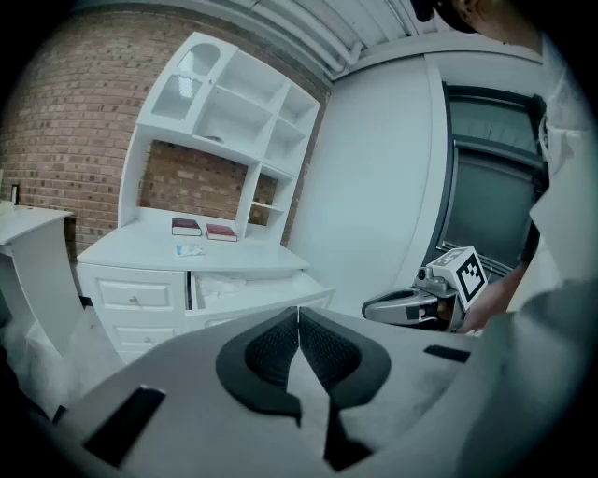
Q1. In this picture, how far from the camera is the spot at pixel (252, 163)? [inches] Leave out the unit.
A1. 34.4

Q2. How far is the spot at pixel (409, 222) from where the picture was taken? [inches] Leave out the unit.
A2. 27.5

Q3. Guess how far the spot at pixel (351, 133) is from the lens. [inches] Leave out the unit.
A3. 39.7

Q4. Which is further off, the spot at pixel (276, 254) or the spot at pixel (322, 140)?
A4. spot at pixel (322, 140)

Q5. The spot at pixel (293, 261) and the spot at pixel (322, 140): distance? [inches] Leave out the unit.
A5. 49.1

